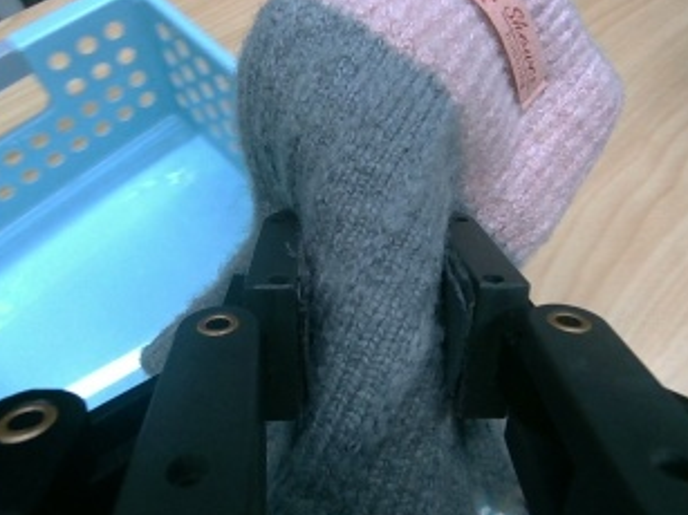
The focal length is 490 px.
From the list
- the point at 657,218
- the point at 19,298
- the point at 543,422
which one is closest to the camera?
the point at 543,422

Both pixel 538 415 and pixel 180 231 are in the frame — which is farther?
pixel 180 231

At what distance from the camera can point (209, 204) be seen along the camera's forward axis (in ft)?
0.908

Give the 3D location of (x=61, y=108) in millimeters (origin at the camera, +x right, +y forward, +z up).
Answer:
(-139, 236, 74)

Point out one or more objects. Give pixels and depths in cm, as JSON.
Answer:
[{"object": "grey knit", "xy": [368, 267], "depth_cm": 8.3}]

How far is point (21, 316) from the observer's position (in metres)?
0.245

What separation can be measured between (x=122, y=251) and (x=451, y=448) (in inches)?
8.99

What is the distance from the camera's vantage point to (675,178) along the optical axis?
0.305 meters

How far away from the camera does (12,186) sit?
0.806 feet

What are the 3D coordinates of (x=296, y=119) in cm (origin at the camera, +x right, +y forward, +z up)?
(-0.8, 8.6, 2.5)

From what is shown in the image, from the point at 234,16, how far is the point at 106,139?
0.140 metres

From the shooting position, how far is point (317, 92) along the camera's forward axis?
85mm

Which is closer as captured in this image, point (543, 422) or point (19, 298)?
point (543, 422)

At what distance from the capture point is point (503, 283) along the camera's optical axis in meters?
0.079

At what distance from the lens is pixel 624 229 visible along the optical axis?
28.7cm

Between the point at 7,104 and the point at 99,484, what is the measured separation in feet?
1.035

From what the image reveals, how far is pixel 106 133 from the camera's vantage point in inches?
10.43

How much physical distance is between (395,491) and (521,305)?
3.8 cm
